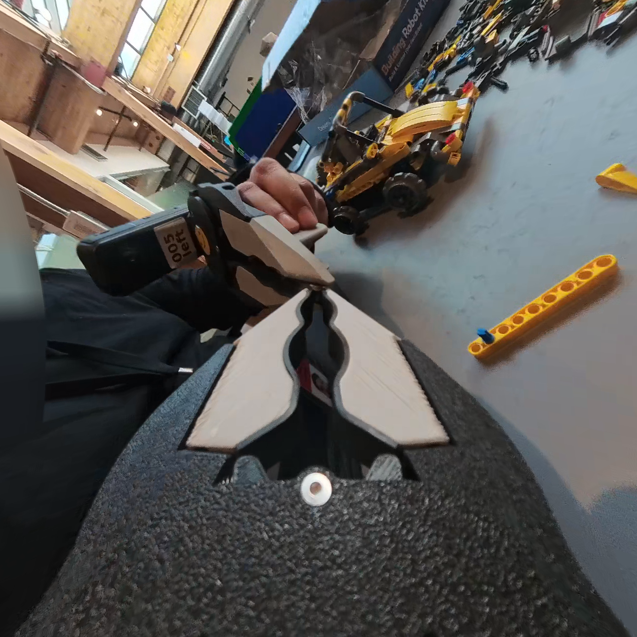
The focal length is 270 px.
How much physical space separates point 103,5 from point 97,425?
6.161m

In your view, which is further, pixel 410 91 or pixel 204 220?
pixel 410 91

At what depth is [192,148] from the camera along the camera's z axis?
4407 mm

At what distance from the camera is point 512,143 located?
20.3 cm

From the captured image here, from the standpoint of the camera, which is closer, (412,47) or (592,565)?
(592,565)

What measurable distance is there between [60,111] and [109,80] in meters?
0.911

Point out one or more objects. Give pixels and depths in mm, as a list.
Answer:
- blue pin (484, 335): 137 mm
- dark blue box (396, 58): 436 mm
- yellow holed beam (544, 306): 131 mm

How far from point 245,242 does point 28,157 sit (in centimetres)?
112.3

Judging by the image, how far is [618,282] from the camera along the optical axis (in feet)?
0.390

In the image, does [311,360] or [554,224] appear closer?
[554,224]

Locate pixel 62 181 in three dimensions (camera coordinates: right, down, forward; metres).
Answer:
(-0.811, -0.434, 0.848)

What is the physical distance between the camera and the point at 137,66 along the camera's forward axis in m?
4.840

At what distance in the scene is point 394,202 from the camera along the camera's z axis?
25.3 centimetres

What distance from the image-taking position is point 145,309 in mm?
404

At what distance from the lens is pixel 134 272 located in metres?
0.202

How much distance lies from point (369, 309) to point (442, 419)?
0.575 ft

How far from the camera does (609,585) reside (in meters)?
0.086

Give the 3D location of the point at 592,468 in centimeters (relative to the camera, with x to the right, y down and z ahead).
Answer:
(10.2, 5.6, 10.0)
